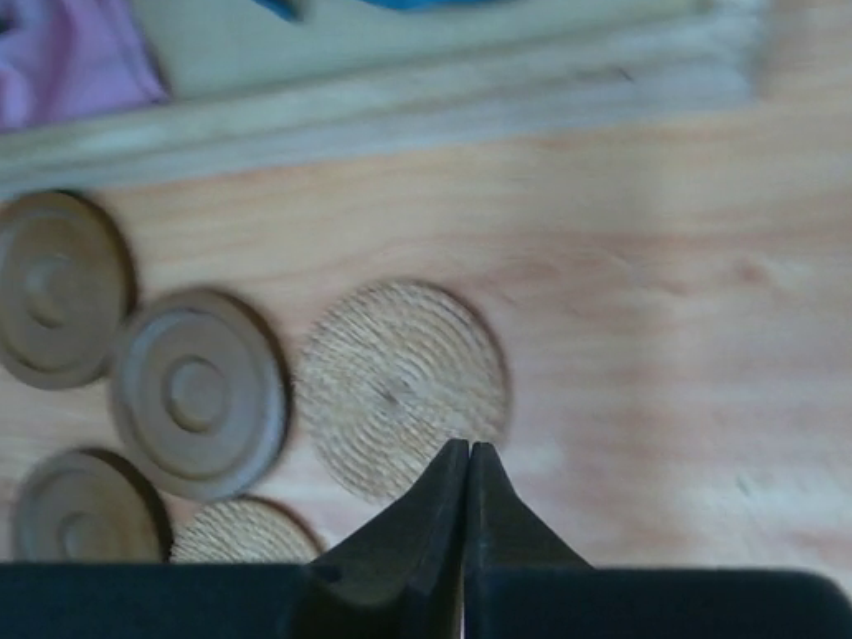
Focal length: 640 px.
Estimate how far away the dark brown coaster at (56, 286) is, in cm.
35.3
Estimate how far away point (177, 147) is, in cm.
28.4
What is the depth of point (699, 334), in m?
0.266
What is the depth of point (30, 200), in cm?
35.0
